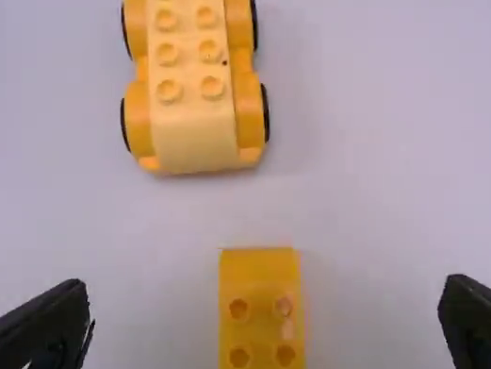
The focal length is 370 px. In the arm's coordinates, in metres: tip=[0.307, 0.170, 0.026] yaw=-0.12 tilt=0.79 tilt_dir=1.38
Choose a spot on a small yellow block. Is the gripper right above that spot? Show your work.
Small yellow block: at (261, 276)
Where the gripper would land: (259, 296)
Gap right in the picture ≈ 0.000 m
Gap up in the picture ≈ 0.006 m
Picture right, in the arm's axes = (cos(yaw), sin(yaw)) = (cos(-0.12), sin(-0.12)) = (0.993, -0.120)
Picture up, in the arm's axes = (-sin(yaw), cos(yaw)) = (0.120, 0.993)
Move = gap right · picture right + gap up · picture up = 0.000 · (0.993, -0.120) + 0.006 · (0.120, 0.993) = (0.001, 0.006) m
Goal = tip + move = (0.307, 0.170) + (0.001, 0.006) = (0.308, 0.176) m
Distance to move = √(0.001² + 0.006²) = 0.006 m
Lined up (within 0.02 m)? 0.006 < 0.02, so yes
